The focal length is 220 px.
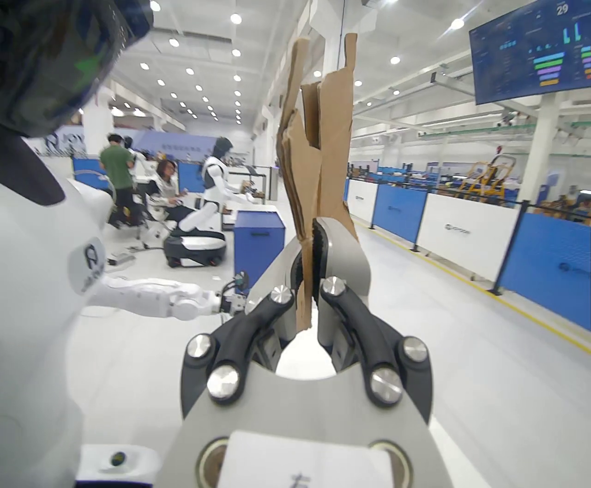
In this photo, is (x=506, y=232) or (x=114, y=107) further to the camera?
(x=114, y=107)

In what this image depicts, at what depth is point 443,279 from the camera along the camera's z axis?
10.785ft

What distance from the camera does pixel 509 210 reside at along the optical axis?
2828mm

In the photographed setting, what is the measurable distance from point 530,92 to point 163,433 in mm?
4428

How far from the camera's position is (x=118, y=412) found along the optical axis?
3.475ft

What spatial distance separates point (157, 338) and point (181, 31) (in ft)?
19.993

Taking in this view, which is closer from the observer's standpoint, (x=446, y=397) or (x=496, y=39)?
(x=446, y=397)

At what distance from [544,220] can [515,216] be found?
0.321 meters

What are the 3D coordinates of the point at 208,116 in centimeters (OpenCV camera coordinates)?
(-302.2, -377.0, 692.7)

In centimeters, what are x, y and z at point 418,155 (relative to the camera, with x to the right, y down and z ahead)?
(306.4, -207.7, 587.0)

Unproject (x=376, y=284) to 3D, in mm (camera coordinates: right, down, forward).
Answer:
(953, 651, 2884)

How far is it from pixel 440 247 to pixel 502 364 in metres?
2.435

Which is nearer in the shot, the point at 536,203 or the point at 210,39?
the point at 536,203

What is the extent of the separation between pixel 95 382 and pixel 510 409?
2.627 m

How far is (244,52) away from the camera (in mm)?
5348

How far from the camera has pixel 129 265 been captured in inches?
102.66

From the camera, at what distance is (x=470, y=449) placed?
110.8cm

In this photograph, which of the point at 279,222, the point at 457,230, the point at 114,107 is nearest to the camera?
the point at 279,222

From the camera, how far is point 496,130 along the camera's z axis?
406.6 cm

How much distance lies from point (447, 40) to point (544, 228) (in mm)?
3665

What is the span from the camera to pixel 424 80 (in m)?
5.005

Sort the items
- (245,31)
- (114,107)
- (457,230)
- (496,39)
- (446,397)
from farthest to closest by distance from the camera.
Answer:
1. (114,107)
2. (245,31)
3. (457,230)
4. (496,39)
5. (446,397)

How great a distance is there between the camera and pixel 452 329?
217.2 cm
